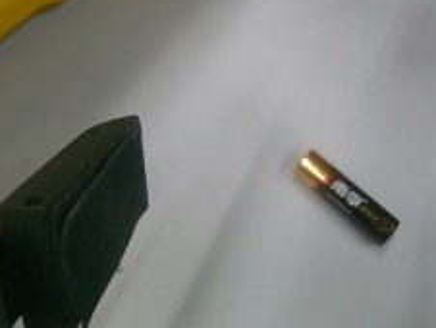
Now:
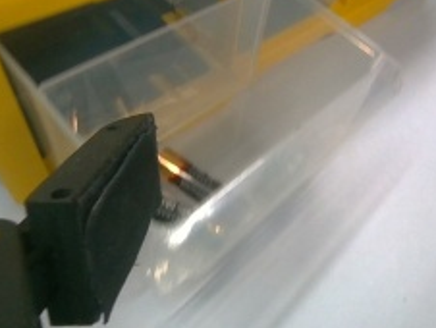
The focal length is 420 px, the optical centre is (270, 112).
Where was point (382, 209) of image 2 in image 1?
[131, 293]
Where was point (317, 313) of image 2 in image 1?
out of view
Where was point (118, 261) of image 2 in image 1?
on the gripper
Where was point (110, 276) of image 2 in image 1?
on the gripper
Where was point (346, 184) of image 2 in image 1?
hidden
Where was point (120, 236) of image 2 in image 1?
on the gripper
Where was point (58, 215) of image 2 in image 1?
on the gripper
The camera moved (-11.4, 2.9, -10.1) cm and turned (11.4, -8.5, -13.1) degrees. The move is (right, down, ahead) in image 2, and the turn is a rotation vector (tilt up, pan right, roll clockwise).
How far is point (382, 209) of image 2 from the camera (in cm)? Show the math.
In image 1: (131, 293)
Lens distortion: small
With the camera's turn undone = (131, 293) rotated by (-11.4, 8.5, 13.1) degrees = (138, 357)
Disparity in x = 138 - 382 = -244 px
Pixels from centre = 138 - 270 = -132 px
Depth = (focal length * move right - pixels from centre * move ahead) / disparity = (420 * (-11.4) - (-132) * (-10.1)) / (-244) = (-4788 - 1333.2) / (-244) = -6121.2 / (-244) = 25.1 cm
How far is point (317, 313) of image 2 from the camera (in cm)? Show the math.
In image 1: out of view, so can't triangulate
Depth by eye: about 20.5 cm
